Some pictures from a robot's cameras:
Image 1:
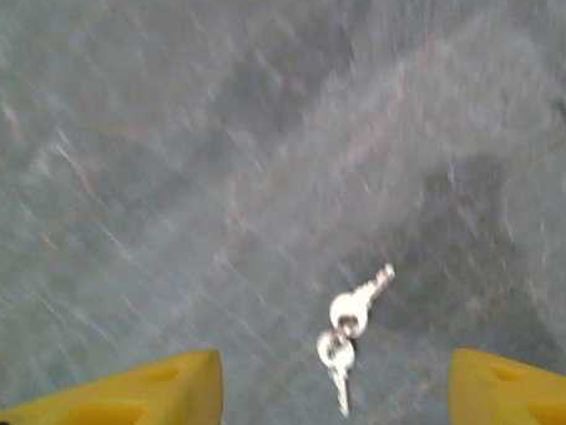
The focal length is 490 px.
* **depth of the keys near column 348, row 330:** 181 mm
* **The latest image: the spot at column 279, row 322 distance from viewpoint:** 190 mm
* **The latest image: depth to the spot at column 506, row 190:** 159 mm
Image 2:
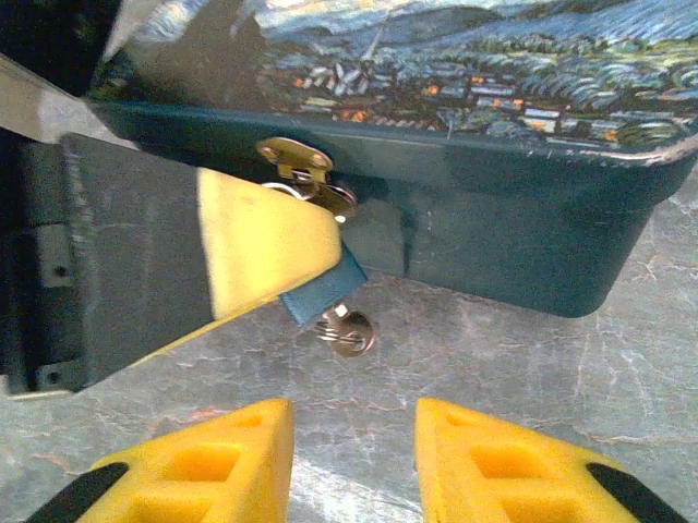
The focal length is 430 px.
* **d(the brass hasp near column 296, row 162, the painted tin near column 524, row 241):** 72 mm
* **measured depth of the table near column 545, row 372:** 180 mm
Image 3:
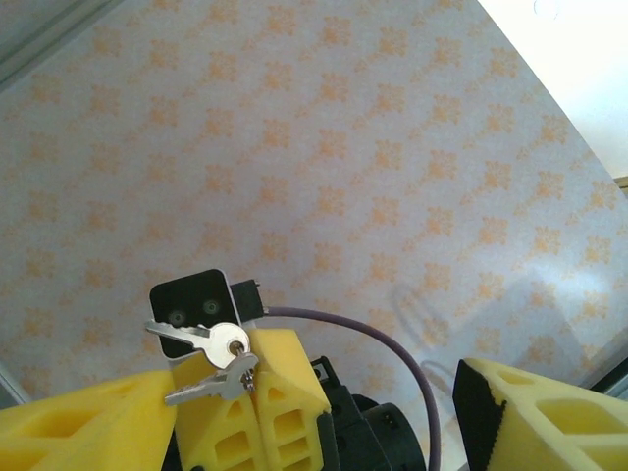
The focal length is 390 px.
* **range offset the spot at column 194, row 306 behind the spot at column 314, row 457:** 74 mm
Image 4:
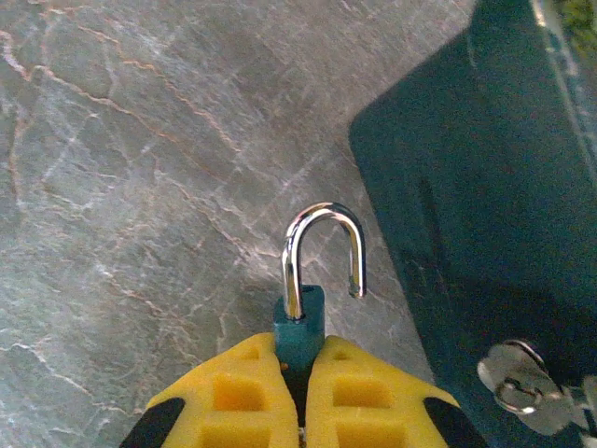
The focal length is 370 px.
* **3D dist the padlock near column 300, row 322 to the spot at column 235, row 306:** 35 mm
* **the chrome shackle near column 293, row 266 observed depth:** 80 mm
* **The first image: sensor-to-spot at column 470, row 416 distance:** 78 mm
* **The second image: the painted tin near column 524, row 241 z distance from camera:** 123 mm
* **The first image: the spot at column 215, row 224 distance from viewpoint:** 198 mm
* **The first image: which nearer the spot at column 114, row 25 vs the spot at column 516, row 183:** the spot at column 516, row 183
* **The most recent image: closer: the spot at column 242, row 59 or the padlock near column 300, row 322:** the padlock near column 300, row 322
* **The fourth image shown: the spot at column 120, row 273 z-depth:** 101 mm
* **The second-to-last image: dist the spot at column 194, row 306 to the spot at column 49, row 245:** 553 mm
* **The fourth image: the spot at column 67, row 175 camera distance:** 99 mm
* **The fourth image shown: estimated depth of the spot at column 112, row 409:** 98 mm
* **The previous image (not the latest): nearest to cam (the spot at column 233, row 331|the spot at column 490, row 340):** the spot at column 233, row 331
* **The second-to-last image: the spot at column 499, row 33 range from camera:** 670 mm
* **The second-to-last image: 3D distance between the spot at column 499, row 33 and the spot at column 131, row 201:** 694 mm
